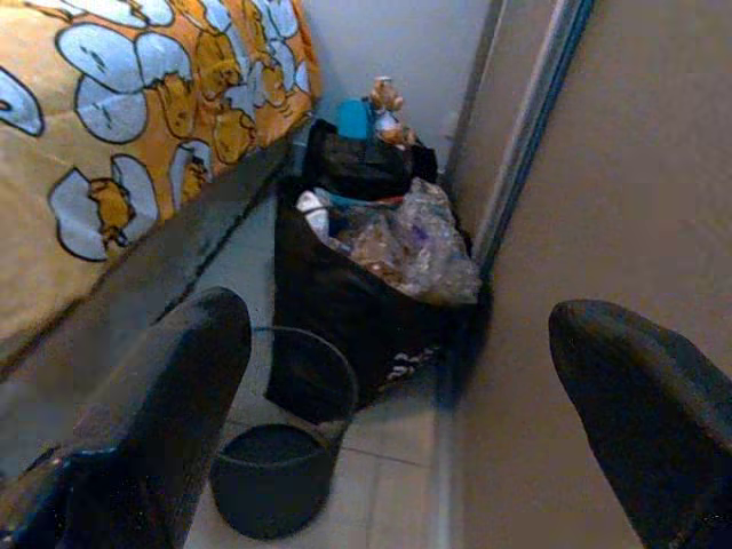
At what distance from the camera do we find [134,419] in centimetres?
6.1

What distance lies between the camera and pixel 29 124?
53.3 cm

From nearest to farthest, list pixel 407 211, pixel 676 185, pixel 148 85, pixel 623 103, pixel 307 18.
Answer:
pixel 676 185
pixel 623 103
pixel 148 85
pixel 407 211
pixel 307 18

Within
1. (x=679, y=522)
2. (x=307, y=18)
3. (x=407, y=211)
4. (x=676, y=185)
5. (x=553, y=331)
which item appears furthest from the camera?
(x=307, y=18)

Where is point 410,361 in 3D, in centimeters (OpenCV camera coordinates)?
(8.0, 16.6, 85.3)

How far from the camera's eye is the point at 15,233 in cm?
52.1

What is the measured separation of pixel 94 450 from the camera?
0.057 metres

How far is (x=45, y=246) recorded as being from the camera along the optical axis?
21.71 inches

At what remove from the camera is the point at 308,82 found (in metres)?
1.315

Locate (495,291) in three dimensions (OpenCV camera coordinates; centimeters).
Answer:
(22.3, 3.4, 80.4)

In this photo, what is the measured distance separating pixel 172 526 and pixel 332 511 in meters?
0.783

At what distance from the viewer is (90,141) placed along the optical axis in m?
0.618

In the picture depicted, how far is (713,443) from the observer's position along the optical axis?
0.203 ft

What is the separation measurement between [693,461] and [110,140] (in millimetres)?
747

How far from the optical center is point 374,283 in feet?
2.483

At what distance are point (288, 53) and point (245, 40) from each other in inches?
8.11

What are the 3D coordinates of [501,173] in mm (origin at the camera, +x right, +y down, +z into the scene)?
(230, -167, 790)

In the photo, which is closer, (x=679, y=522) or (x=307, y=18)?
(x=679, y=522)

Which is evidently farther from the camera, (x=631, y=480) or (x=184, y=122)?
(x=184, y=122)

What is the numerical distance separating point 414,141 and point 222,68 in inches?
21.20

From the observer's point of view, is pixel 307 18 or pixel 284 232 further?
pixel 307 18

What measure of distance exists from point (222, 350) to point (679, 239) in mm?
322
